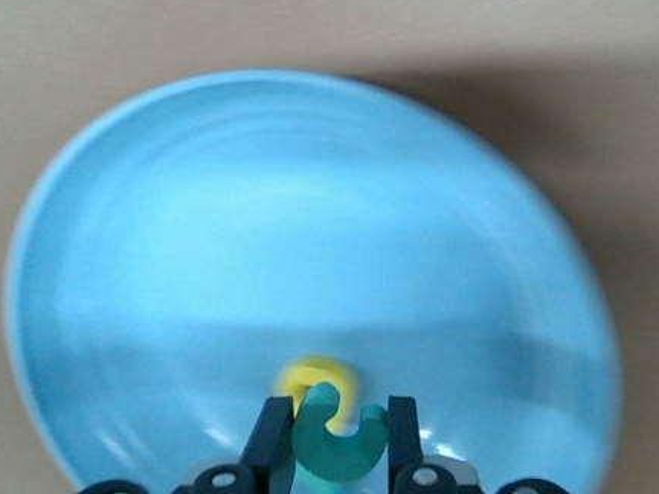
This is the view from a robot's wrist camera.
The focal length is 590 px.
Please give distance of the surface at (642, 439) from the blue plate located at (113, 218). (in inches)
7.7 in.

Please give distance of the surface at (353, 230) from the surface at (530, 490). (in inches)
4.0 in.

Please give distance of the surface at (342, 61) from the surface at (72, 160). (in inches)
3.5 in.

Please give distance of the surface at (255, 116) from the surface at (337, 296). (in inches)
2.6 in.

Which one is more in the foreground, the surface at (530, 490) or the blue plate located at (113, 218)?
The surface at (530, 490).

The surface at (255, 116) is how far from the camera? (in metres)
0.182 m.

